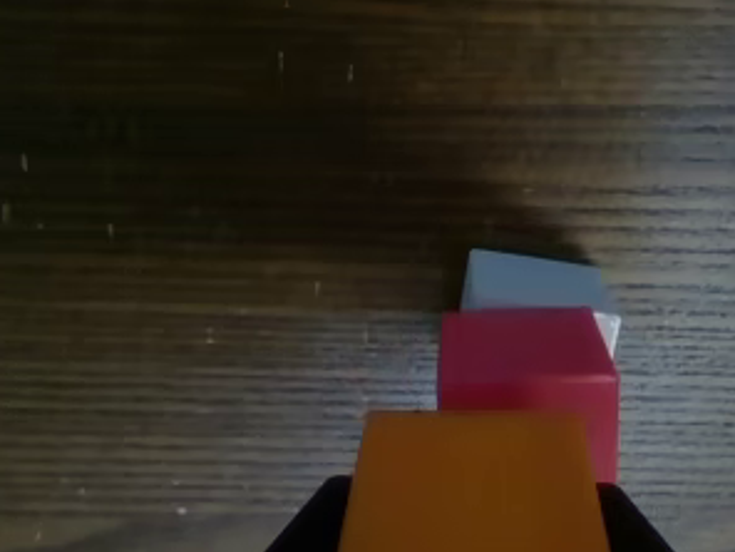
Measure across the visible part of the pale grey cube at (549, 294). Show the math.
Real span ≈ 3.0 cm
Opposite edges: (467, 270), (619, 315)
Apparent span = √((619 − 467)² + (315 − 270)²) = 159 px
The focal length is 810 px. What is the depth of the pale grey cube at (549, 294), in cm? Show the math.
Depth = focal length × real span ÷ apparent span = 810 × 3.0 ÷ 159 = 15.3 cm
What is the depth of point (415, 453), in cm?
8.9
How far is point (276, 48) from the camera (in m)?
0.149
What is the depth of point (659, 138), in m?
0.155
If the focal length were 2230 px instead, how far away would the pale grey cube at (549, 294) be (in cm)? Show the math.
Depth = focal length × real span ÷ apparent span = 2230 × 3.0 ÷ 159 = 42.1 cm
